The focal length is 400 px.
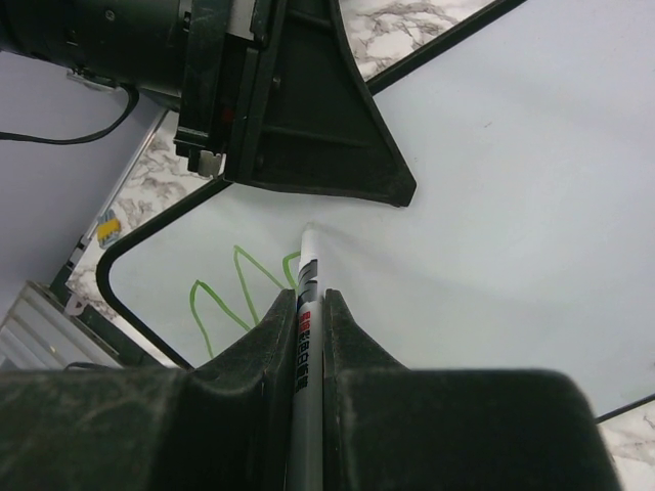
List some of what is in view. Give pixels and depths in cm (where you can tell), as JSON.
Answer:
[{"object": "board", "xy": [491, 184], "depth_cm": 19.6}, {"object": "white marker", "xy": [306, 261]}]

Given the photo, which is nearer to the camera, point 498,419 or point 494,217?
point 498,419

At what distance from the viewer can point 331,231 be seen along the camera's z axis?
200 mm

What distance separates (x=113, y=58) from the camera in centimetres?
13.3

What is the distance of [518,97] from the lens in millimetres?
174

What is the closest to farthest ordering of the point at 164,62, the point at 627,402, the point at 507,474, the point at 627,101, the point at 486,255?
the point at 507,474, the point at 164,62, the point at 627,101, the point at 486,255, the point at 627,402

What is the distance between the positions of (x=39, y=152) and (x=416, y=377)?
2.001 ft

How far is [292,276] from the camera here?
0.207m

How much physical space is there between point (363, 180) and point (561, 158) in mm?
97

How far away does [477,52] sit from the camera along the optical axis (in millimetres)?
164

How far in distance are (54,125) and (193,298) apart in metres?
0.441

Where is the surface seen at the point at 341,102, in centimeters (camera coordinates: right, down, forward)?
(0.4, -5.8, 16.0)

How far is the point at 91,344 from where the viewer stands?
50.3 cm

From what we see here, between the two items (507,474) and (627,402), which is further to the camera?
(627,402)

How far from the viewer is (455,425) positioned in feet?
0.106

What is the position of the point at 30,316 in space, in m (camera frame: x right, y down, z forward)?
(-0.411, 0.094, 0.544)

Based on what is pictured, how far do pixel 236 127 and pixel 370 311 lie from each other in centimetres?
12.6

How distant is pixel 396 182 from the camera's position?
184mm
